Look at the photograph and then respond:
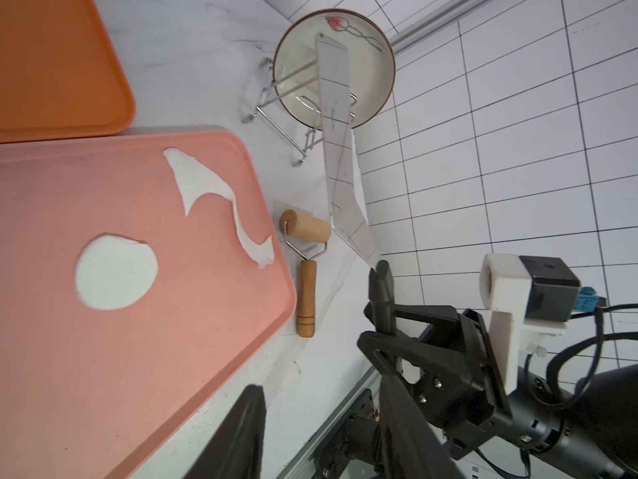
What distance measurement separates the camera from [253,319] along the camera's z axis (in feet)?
1.260

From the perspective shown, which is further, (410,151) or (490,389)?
(410,151)

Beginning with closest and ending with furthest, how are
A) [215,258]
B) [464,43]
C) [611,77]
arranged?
[215,258]
[611,77]
[464,43]

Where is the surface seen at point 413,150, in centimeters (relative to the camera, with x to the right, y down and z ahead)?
(22.5, -20.1, 66.0)

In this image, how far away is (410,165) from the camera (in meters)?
0.667

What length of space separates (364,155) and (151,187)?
0.557m

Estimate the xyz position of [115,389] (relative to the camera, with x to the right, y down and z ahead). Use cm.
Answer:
(-19.0, 13.0, 23.7)

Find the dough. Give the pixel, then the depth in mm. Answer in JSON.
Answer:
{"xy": [197, 182], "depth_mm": 331}

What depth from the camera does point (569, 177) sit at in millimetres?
530

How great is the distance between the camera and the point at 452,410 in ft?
0.651

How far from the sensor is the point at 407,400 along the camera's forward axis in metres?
0.081

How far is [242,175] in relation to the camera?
1.302 ft

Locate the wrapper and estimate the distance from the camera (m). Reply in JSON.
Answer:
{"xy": [116, 271], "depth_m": 0.247}

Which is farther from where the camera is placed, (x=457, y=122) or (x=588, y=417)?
(x=457, y=122)

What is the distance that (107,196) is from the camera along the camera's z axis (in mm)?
248

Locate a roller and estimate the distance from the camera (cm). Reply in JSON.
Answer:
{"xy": [307, 289], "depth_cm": 46.4}

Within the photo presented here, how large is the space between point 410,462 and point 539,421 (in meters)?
0.201

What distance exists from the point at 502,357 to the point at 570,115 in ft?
1.813

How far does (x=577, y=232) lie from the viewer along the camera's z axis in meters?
0.535

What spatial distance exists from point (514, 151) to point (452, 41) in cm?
25.9
